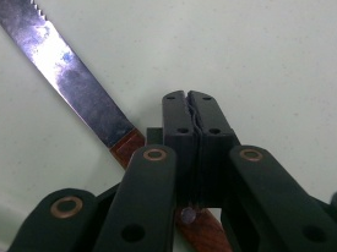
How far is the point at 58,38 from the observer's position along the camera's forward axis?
104mm

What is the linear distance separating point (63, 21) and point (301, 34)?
10.7 cm

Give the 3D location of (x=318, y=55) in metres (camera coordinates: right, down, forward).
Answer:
(0.071, -0.034, 0.127)

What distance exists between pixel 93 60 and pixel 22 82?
28mm

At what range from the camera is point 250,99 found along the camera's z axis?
0.386 feet

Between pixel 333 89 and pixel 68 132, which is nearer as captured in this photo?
pixel 68 132

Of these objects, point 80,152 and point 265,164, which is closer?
point 265,164

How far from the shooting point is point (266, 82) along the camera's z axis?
0.120 m

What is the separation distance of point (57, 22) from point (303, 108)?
113mm

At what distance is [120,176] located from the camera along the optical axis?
0.342 ft

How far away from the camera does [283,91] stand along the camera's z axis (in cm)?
12.1

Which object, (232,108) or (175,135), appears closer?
(175,135)

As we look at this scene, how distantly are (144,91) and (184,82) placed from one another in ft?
0.056

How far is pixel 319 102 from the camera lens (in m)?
0.125

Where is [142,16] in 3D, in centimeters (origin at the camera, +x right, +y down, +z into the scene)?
(-1.1, -4.6, 11.2)

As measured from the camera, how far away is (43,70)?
0.102 metres

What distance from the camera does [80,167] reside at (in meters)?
0.102
